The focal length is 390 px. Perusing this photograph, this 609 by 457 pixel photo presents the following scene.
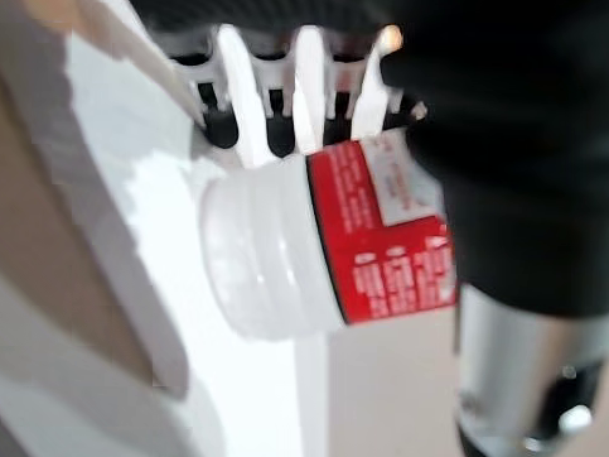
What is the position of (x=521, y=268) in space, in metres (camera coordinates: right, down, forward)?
(0.034, 0.006, 0.060)

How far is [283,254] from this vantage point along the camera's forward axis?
141 mm

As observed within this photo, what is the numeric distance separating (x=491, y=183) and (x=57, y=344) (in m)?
0.082

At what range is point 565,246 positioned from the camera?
0.181 feet

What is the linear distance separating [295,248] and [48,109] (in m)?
0.078

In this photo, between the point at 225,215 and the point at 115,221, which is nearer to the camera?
the point at 115,221

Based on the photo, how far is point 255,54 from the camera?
14.2 centimetres

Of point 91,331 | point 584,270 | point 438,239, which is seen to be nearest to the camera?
point 584,270

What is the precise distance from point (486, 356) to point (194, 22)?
3.47 inches

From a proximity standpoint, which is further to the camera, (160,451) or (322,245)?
(322,245)

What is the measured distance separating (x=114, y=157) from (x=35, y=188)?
0.099 feet

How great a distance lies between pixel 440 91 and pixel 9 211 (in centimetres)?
7.5

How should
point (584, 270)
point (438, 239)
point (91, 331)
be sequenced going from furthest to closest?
point (438, 239) → point (91, 331) → point (584, 270)

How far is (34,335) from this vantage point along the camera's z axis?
7.2 cm

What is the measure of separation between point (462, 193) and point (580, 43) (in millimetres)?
23

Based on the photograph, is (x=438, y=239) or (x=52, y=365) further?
(x=438, y=239)

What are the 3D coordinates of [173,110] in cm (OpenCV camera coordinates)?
(-4.7, -4.2, 15.0)

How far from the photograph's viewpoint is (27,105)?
0.084m

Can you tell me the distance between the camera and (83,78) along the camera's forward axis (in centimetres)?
10.5

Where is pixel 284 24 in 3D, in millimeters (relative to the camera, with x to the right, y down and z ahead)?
(-4, -39, 80)

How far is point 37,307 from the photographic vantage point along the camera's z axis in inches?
2.92

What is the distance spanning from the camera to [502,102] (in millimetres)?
51

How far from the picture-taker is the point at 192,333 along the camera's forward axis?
12.5 centimetres
